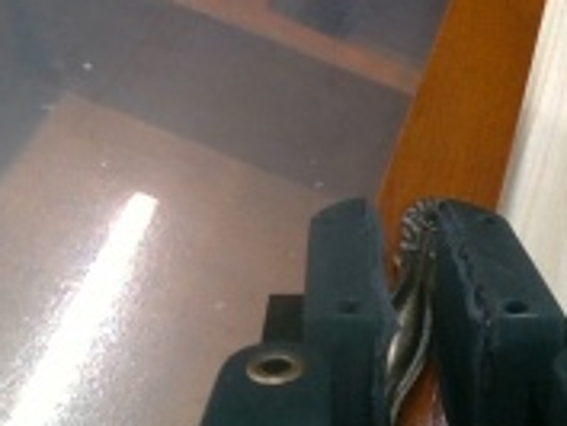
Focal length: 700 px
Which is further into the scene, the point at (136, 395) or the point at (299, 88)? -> The point at (299, 88) is the more distant one.
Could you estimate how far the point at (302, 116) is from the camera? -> Around 20.3 centimetres.
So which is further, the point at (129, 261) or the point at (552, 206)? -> the point at (552, 206)
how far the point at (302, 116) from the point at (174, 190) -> 4.3 centimetres or so.
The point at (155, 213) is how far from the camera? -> I'd estimate 18.5 centimetres.
